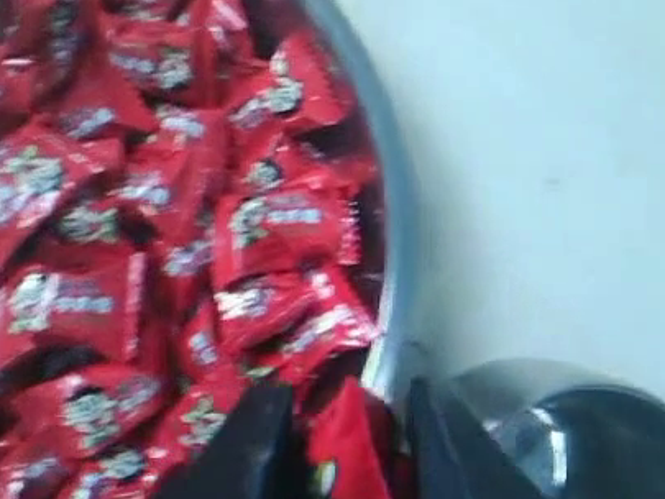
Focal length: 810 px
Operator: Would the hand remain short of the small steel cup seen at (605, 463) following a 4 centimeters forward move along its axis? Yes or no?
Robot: Yes
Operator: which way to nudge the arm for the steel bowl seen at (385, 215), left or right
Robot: Right
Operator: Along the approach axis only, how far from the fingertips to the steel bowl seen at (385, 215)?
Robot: Roughly 11.6 centimeters
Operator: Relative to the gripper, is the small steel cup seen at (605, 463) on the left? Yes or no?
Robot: No
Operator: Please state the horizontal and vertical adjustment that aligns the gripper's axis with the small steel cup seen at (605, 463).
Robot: Right by 7.1 centimeters, down by 7.1 centimeters
